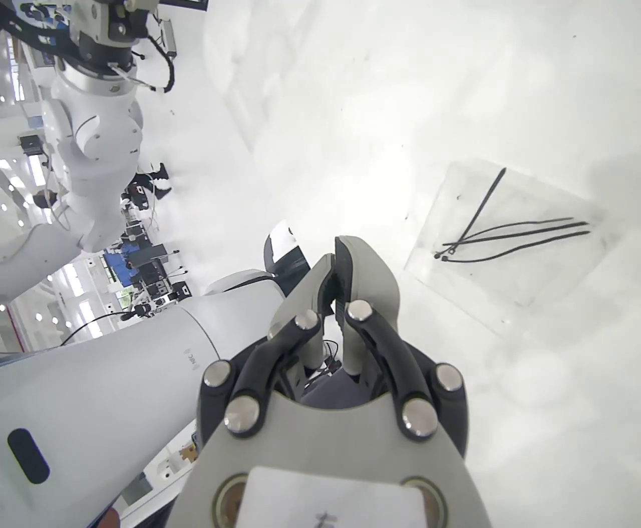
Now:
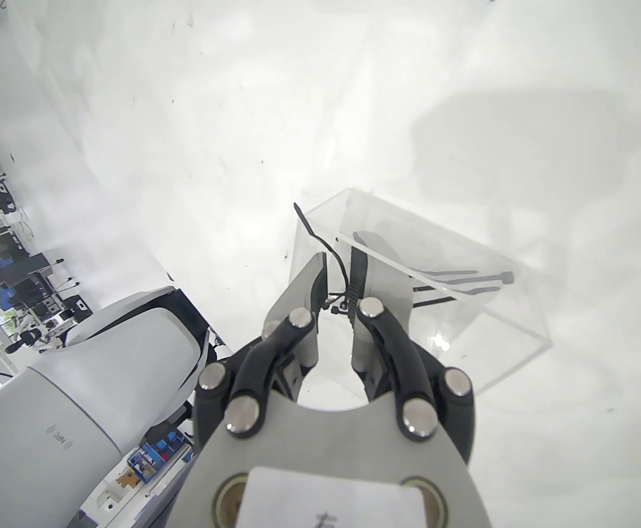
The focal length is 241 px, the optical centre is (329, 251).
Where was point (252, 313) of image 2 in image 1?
hidden
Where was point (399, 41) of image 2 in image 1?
[518, 64]
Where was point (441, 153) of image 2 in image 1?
[546, 131]
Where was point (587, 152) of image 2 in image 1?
out of view
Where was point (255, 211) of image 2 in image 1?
[389, 185]
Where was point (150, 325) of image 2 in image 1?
[261, 293]
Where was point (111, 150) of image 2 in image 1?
[278, 149]
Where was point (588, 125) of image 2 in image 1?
out of view
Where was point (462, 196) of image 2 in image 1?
[562, 161]
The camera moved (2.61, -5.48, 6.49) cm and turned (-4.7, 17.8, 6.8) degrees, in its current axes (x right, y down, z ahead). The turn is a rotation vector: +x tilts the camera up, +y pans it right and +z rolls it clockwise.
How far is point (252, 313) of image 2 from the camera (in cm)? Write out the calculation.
Same point in image 1: hidden, so can't triangulate
Depth by eye ≈ 22.3 cm
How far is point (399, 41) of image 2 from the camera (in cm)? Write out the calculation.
Same point in image 1: (518, 64)
Lens distortion: too large to triangulate
Depth by eye ≈ 8.2 cm
